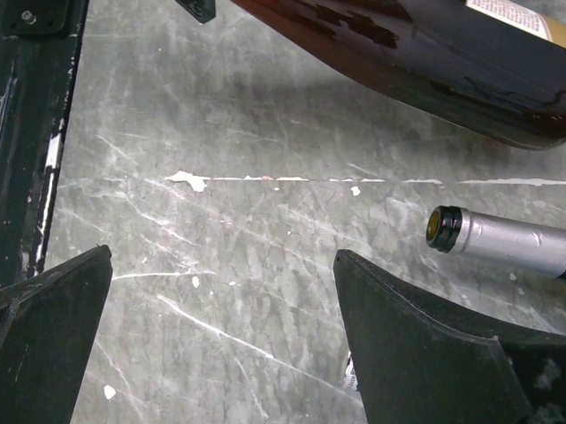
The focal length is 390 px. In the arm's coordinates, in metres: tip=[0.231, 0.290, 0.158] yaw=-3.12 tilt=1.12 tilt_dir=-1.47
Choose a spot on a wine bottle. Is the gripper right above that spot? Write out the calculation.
Wine bottle: at (557, 252)
Going straight down, the gripper lands at: (259, 281)
Offset right in the image ≈ 0.170 m
Offset up in the image ≈ 0.010 m
Image right, in the arm's axes = (cos(yaw), sin(yaw)) = (cos(-3.12), sin(-3.12)) = (-1.000, -0.022)
Image up, in the arm's axes = (-sin(yaw), cos(yaw)) = (0.022, -1.000)
Move = offset right × image right + offset up × image up = 0.170 × (-1.000, -0.022) + 0.010 × (0.022, -1.000) = (-0.170, -0.014) m
Goal = tip + move = (0.231, 0.290) + (-0.170, -0.014) = (0.061, 0.276) m
Length of the move = √((-0.170)² + (-0.014)²) = 0.171 m
Lined up (within 0.02 m)? 0.171 ≥ 0.02, so no
